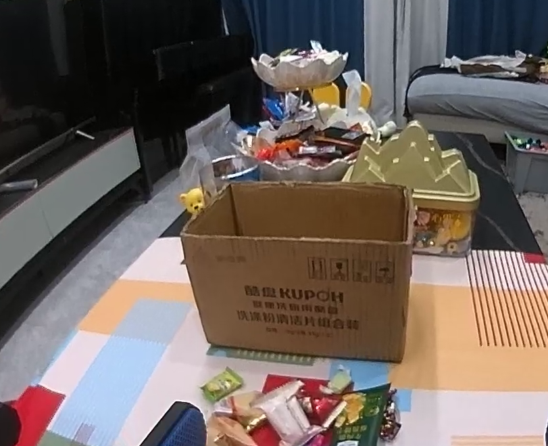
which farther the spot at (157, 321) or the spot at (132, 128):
the spot at (132, 128)
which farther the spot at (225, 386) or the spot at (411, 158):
the spot at (411, 158)
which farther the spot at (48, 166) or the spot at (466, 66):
the spot at (466, 66)
